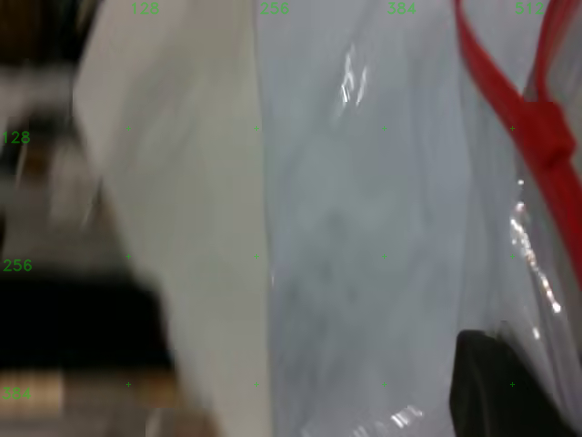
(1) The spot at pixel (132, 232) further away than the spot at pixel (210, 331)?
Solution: yes
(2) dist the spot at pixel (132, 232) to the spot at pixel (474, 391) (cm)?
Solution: ~41.5 centimeters
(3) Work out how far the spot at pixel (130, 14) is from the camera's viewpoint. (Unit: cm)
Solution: ~55.8 centimeters
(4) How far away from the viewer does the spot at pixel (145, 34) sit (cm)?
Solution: ~51.6 centimeters
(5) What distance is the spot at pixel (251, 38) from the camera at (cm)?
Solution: ~35.4 centimeters
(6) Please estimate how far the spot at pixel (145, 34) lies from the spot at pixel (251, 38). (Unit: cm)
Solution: ~20.3 centimeters
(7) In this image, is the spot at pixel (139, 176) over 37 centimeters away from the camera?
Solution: yes
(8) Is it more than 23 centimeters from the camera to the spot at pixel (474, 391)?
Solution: no
